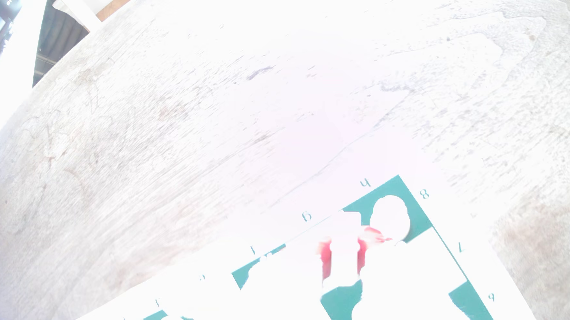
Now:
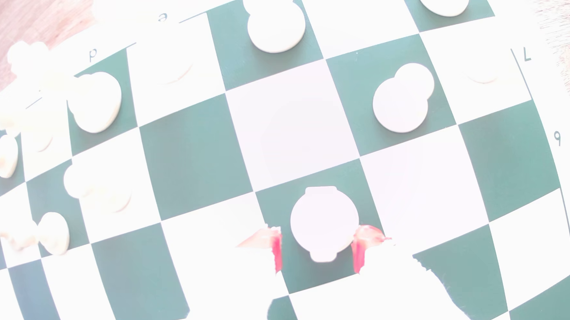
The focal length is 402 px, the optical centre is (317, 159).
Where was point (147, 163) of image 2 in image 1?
out of view
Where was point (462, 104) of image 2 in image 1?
[414, 306]
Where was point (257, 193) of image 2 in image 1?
out of view
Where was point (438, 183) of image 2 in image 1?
out of view
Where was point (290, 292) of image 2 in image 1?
out of view
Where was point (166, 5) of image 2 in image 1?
[201, 270]
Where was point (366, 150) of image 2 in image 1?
out of view
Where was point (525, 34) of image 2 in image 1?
[461, 230]
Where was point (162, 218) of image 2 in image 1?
out of view
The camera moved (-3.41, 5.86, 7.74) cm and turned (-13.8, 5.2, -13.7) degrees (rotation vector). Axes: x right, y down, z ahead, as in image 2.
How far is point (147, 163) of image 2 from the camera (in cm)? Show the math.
In image 1: out of view, so can't triangulate
Depth by eye ≈ 13.9 cm
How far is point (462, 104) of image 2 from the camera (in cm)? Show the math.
In image 1: (414, 306)
Lens distortion: too large to triangulate
Depth by eye ≈ 13.8 cm
